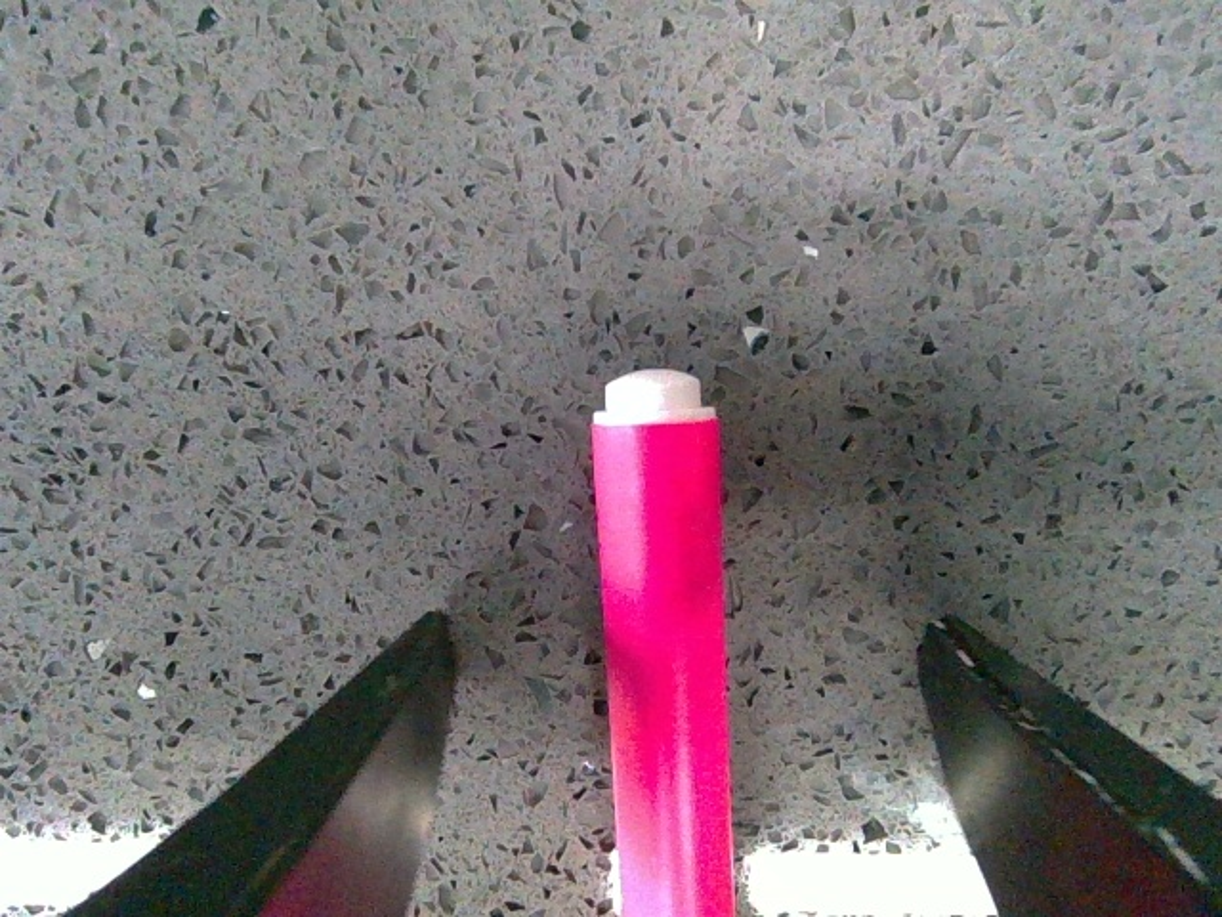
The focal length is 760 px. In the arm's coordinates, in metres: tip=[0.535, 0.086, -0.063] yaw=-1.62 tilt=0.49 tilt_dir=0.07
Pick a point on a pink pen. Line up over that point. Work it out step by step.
Pink pen: pixel (655, 438)
Going straight down, the gripper lands at: (671, 638)
Gap right in the picture: about -0.003 m
Gap up in the picture: about 0.026 m
Picture right, in the arm's axes = (cos(yaw), sin(yaw)) = (cos(-1.62), sin(-1.62)) = (-0.049, -0.999)
Picture up, in the arm's axes = (-sin(yaw), cos(yaw)) = (0.999, -0.049)
Move = gap right * picture right + gap up * picture up = -0.003 * (-0.049, -0.999) + 0.026 * (0.999, -0.049) = (0.026, 0.002) m
New position = tip + move = (0.535, 0.086) + (0.026, 0.002) = (0.561, 0.088) m
Distance to move = sqrt(0.026^2 + 0.002^2) = 0.026 m
Already lined up (within 0.02 m)? 0.026 >= 0.02, so no
